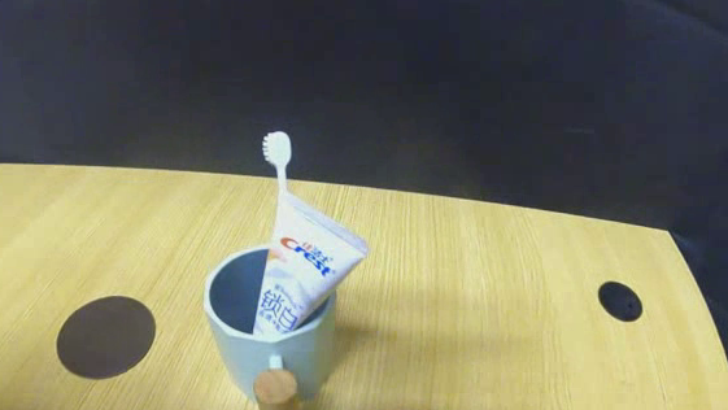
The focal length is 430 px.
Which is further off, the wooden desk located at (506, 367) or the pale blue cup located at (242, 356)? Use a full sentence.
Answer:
Between the wooden desk located at (506, 367) and the pale blue cup located at (242, 356), the object deeper in the scene is the wooden desk.
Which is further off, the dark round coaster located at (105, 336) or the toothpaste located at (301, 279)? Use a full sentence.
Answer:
Between the dark round coaster located at (105, 336) and the toothpaste located at (301, 279), the object deeper in the scene is the dark round coaster.
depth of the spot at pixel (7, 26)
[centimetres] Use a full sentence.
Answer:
The spot at pixel (7, 26) sits 34 centimetres from the camera.
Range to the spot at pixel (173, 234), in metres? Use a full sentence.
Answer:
The depth of the spot at pixel (173, 234) is 0.40 metres.
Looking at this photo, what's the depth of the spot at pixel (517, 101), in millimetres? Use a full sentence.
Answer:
The z-distance from the camera to the spot at pixel (517, 101) is 365 millimetres.
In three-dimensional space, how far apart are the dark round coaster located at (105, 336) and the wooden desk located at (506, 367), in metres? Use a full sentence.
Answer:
The straight-line distance between the dark round coaster located at (105, 336) and the wooden desk located at (506, 367) is 0.33 metres.
